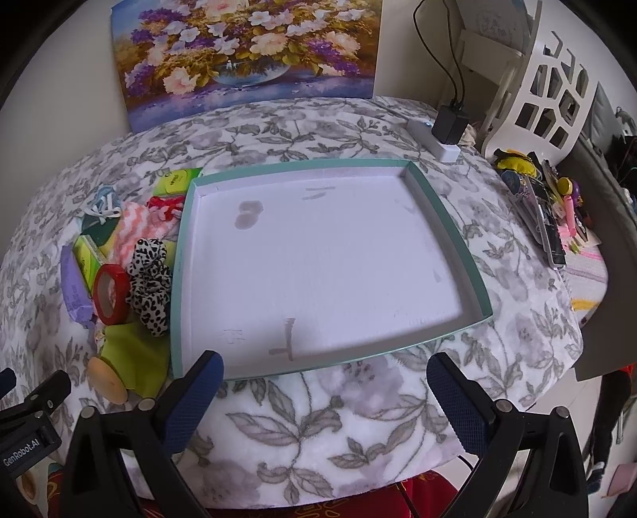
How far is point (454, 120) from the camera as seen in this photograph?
0.964 feet

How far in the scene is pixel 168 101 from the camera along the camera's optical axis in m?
0.357

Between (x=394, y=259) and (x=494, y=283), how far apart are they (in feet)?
0.457

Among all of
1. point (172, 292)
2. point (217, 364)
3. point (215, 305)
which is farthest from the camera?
point (215, 305)

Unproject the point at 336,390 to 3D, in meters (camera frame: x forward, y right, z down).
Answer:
(0.189, 0.011, 0.091)

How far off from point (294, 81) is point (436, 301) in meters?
0.527

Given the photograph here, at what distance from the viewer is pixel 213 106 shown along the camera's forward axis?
41.0cm

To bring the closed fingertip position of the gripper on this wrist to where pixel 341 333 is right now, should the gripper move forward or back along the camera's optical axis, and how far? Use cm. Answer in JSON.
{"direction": "forward", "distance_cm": 8.3}

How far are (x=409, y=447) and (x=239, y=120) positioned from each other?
1.830 ft

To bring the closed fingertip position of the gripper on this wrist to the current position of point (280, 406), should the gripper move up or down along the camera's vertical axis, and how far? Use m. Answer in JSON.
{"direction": "down", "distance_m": 0.066}

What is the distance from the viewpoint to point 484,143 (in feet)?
1.300

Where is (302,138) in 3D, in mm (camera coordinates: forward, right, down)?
(353, -34, -234)

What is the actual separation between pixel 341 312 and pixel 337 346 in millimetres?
31

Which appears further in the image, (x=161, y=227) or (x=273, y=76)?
(x=273, y=76)

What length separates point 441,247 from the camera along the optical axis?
26.4 centimetres

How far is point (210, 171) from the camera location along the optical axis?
0.998 ft

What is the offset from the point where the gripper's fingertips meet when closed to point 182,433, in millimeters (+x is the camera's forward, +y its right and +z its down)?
(-66, -50, 17)

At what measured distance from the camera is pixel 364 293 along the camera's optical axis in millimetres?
231

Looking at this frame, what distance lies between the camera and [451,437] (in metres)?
0.168

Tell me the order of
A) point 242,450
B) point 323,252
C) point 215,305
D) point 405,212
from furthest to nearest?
point 405,212 → point 323,252 → point 215,305 → point 242,450

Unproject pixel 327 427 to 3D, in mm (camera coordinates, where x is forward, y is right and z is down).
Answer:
(174, 4, 119)

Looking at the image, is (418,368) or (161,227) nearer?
(418,368)

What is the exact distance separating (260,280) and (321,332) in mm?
76

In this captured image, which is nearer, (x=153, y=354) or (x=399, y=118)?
(x=153, y=354)

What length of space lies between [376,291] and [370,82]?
523mm

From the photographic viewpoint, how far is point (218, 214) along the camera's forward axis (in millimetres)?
264

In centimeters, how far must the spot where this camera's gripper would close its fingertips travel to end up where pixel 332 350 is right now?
7.9
